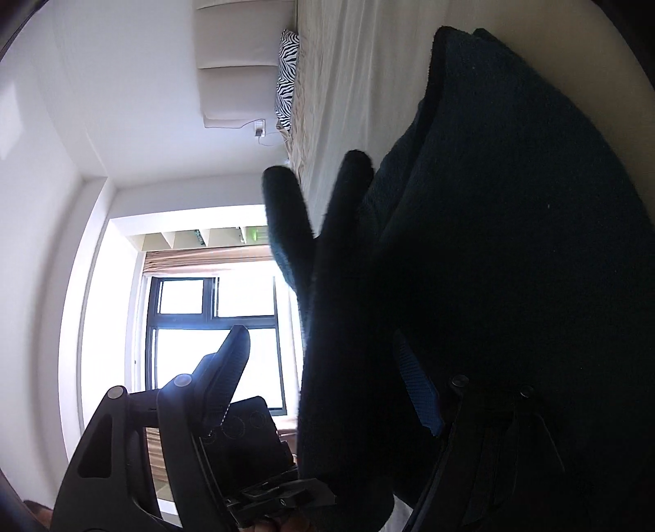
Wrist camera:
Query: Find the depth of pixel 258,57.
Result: 1.09 m from the camera.
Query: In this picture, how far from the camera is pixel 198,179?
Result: Pixel 198,179 sits about 2.17 m away.
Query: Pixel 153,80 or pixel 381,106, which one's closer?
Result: It looks like pixel 381,106 is nearer.
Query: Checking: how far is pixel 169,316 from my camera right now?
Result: Its depth is about 2.59 m.
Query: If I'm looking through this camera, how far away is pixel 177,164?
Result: Pixel 177,164 sits about 1.97 m away.
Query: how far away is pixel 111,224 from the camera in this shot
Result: Its depth is about 1.92 m.
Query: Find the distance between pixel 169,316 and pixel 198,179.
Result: roughly 1.63 m
